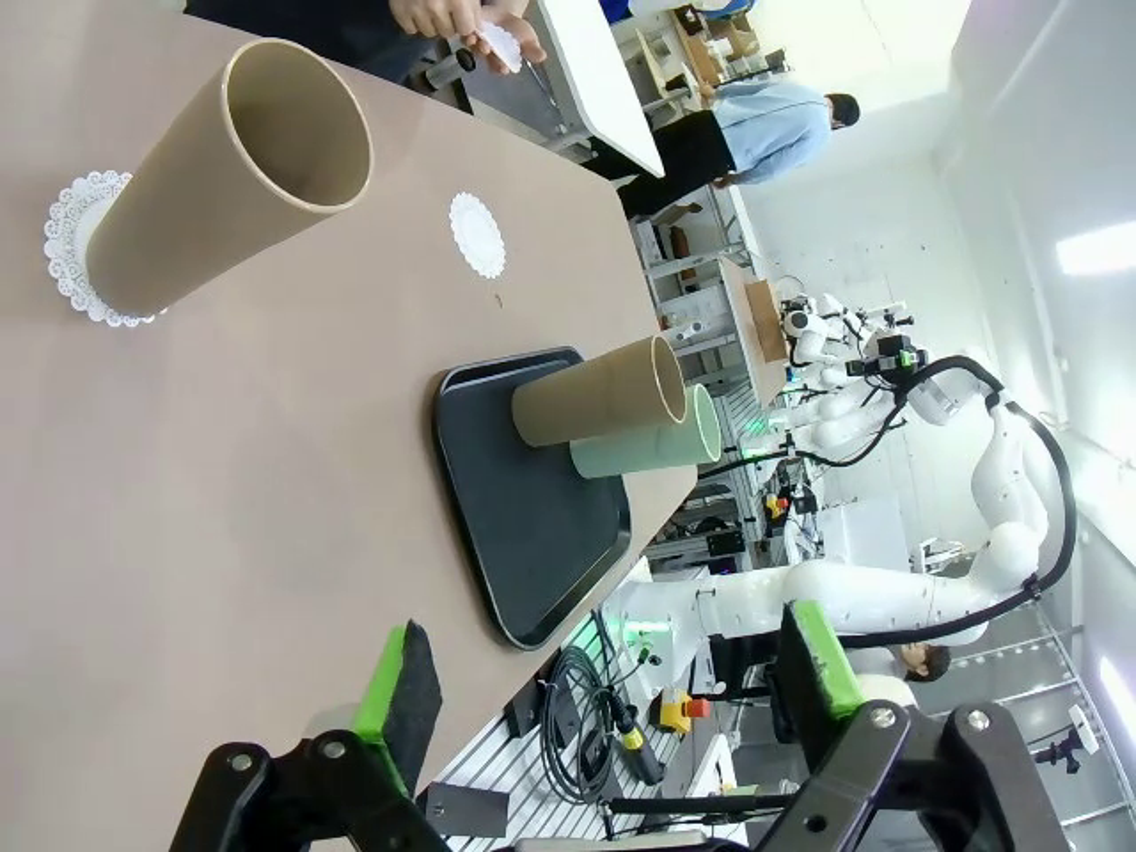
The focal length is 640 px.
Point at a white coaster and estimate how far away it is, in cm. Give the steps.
Pixel: (476, 236)
Edges: (459, 194), (496, 279)
Size in the image = √((496 - 459)² + (279 - 194)²) = 93 px
Actual size ≈ 10.1 cm
Depth = focal length · actual size / size in the image = 640 · 10.1 / 93 = 69.5 cm
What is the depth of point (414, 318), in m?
0.533
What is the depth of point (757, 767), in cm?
363.4
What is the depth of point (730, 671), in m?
2.373
